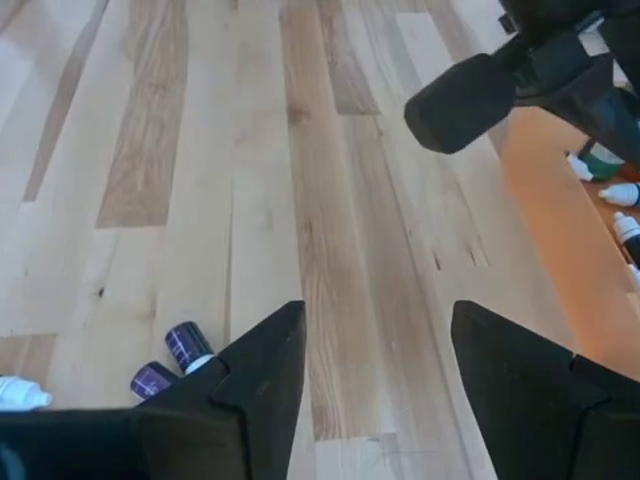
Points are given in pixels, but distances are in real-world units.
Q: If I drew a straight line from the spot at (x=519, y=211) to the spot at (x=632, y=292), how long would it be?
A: 123 millimeters
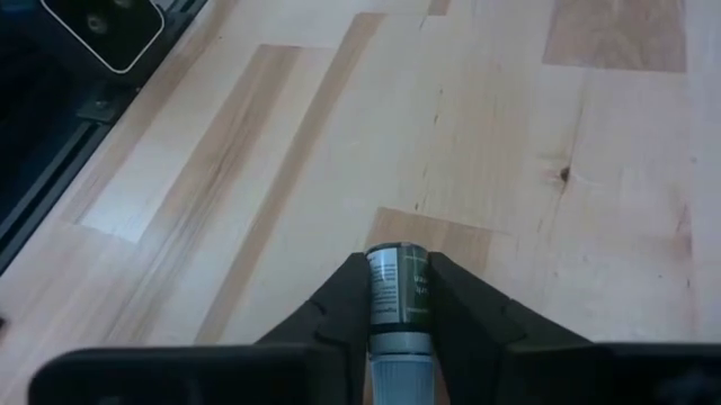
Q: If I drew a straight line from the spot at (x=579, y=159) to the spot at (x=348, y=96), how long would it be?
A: 87 millimeters
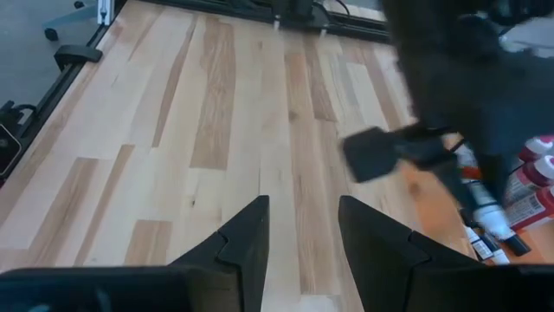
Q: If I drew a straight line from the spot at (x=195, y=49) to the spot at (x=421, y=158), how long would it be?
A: 438 millimeters
